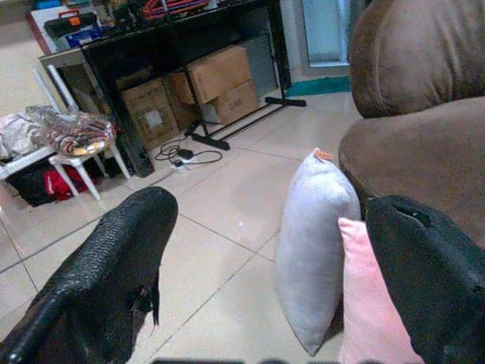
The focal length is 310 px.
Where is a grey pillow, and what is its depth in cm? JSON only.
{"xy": [322, 196], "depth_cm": 57.5}
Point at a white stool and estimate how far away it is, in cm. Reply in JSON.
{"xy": [57, 159], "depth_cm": 150.2}
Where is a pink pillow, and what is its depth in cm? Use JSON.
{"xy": [376, 335], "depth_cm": 48.6}
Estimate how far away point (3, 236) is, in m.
1.497
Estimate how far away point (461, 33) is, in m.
0.699
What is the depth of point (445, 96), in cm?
75.1
